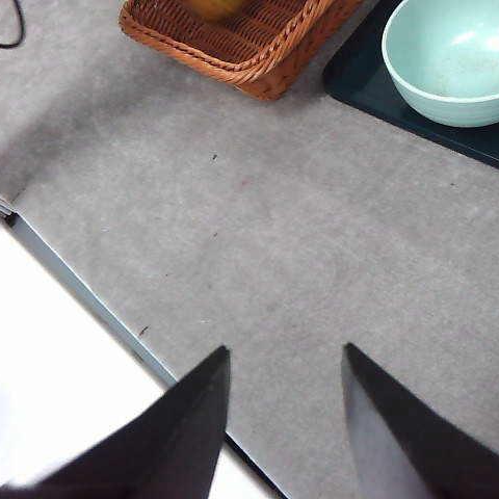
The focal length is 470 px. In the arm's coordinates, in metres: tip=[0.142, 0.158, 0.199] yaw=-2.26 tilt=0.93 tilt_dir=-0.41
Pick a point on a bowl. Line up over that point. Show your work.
Bowl: at (470, 62)
Going straight down, the gripper lands at: (391, 444)
Offset right in the picture ≈ 0.089 m
Offset up in the picture ≈ 0.264 m
Picture right, in the arm's axes = (cos(yaw), sin(yaw)) = (cos(-2.26), sin(-2.26)) = (-0.636, -0.772)
Picture up, in the arm's axes = (-sin(yaw), cos(yaw)) = (0.772, -0.636)
Move = offset right · picture right + offset up · picture up = 0.089 · (-0.636, -0.772) + 0.264 · (0.772, -0.636) = (0.147, -0.237) m
Target = tip + move = (0.142, 0.158) + (0.147, -0.237) = (0.289, -0.079) m
Distance to move = √(0.147² + (-0.237)²) = 0.279 m
Lined up before the move (within 0.02 m)? 0.279 ≥ 0.02, so no
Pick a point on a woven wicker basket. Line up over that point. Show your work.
Woven wicker basket: at (265, 52)
Going straight down, the gripper lands at: (391, 444)
Offset right in the picture ≈ -0.053 m
Offset up in the picture ≈ 0.263 m
Picture right, in the arm's axes = (cos(yaw), sin(yaw)) = (cos(-2.26), sin(-2.26)) = (-0.636, -0.772)
Picture up, in the arm's axes = (-sin(yaw), cos(yaw)) = (0.772, -0.636)
Move = offset right · picture right + offset up · picture up = -0.053 · (-0.636, -0.772) + 0.263 · (0.772, -0.636) = (0.237, -0.126) m
Target = tip + move = (0.142, 0.158) + (0.237, -0.126) = (0.379, 0.032) m
Distance to move = √(0.237² + (-0.126)²) = 0.268 m
Lined up before the move (within 0.02 m)? 0.268 ≥ 0.02, so no
